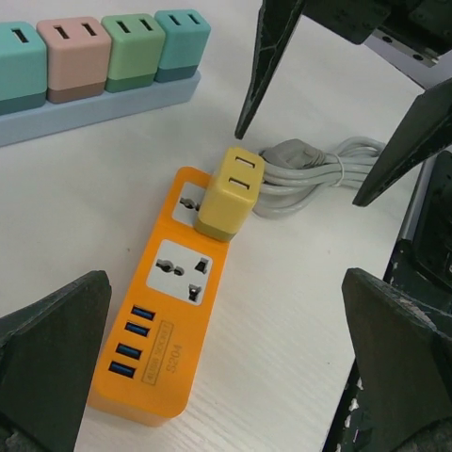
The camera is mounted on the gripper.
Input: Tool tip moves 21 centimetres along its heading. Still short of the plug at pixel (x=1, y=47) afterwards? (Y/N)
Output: N.
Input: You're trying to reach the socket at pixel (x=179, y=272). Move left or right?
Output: Left.
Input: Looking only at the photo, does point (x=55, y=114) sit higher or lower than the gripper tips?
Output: Higher.
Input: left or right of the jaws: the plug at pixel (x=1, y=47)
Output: Left.
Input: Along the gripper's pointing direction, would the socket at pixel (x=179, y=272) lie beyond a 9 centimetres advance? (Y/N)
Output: N.
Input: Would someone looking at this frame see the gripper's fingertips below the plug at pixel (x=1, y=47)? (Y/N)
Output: Y.
